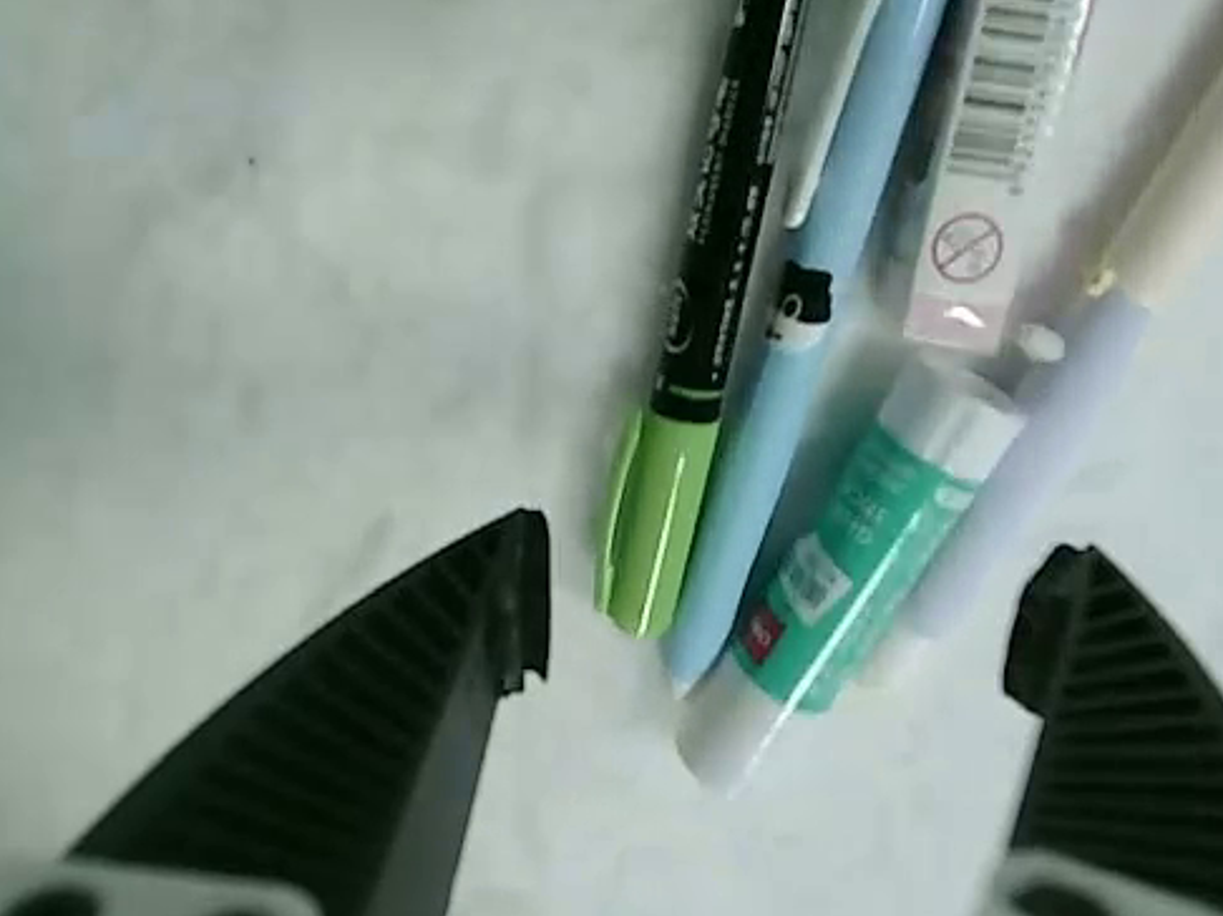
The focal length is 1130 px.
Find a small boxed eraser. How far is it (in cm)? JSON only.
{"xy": [1007, 46], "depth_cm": 17.0}
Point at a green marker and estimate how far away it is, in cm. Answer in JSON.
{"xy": [668, 449], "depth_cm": 18.5}
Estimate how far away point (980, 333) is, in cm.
18.5
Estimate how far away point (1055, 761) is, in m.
0.093
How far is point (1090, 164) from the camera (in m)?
0.178
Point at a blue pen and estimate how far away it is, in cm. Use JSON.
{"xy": [834, 197], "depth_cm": 17.5}
